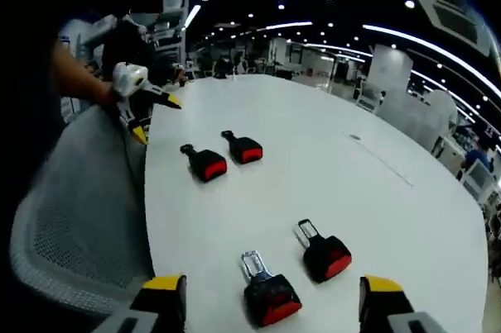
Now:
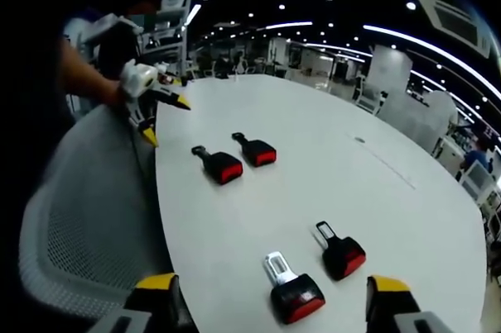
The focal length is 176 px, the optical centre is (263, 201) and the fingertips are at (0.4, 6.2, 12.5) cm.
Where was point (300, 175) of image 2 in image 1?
[287, 173]
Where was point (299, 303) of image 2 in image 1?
[273, 306]
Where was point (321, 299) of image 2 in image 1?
[297, 302]
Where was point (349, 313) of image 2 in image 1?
[330, 317]
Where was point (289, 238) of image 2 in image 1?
[269, 237]
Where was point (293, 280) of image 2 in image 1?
[268, 281]
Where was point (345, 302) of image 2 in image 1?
[327, 306]
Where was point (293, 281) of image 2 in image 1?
[268, 282]
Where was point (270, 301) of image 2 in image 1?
[243, 302]
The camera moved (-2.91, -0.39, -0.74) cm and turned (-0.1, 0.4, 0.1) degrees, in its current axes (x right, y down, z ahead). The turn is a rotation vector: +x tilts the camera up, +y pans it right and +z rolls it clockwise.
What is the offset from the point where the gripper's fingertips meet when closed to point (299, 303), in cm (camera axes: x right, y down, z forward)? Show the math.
In image 1: (273, 306)
Lens distortion: too large to triangulate
Estimated depth: about 15.6 cm
Right of the camera: about 3.7 cm
Down from the camera: about 10.5 cm
Offset = (right, down, depth) - fingertips = (3.7, 10.5, 15.6) - (0.4, 6.2, 12.5) = (3.3, 4.3, 3.1) cm
Between the fingers? no
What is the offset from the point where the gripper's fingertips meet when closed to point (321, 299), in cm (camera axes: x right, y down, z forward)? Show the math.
In image 1: (297, 302)
Lens distortion: too large to triangulate
Estimated depth: about 16.3 cm
Right of the camera: about 6.3 cm
Down from the camera: about 10.7 cm
Offset = (right, down, depth) - fingertips = (6.3, 10.7, 16.3) - (0.4, 6.2, 12.5) = (5.9, 4.5, 3.8) cm
Between the fingers? no
